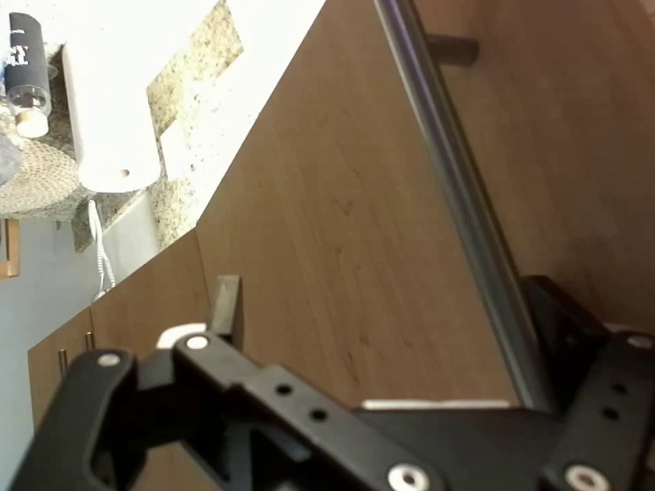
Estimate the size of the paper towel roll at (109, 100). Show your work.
Actual span ≈ 32.4 cm
Endpoints: (100, 32), (122, 191)
Span in pixels = √((122 − 100)² + (191 − 32)²) = 161 px
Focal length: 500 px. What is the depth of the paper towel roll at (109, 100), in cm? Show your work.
Depth = focal length × actual span / span in pixels = 500 × 32.4 / 161 = 100.6 cm
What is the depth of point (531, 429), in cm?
9.1
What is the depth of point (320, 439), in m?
0.079
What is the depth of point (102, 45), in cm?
101.2
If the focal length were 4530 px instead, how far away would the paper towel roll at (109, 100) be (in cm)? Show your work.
Depth = focal length × actual span / span in pixels = 4530 × 32.4 / 161 = 911.6 cm
